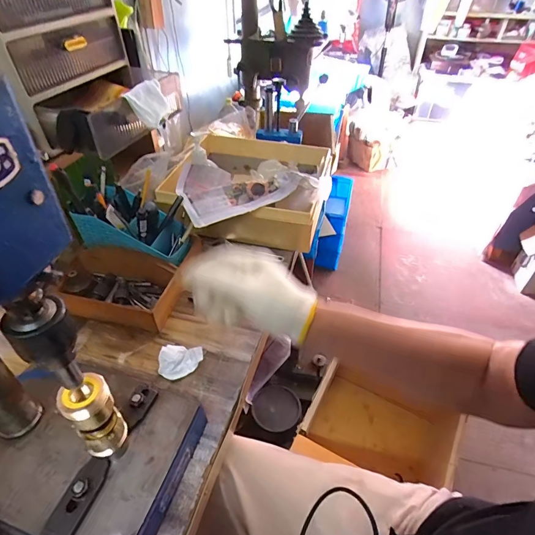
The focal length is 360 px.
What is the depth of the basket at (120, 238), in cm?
63.3
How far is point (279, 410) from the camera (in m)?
1.133
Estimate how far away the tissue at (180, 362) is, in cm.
52.1
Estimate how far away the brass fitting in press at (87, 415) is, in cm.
35.6
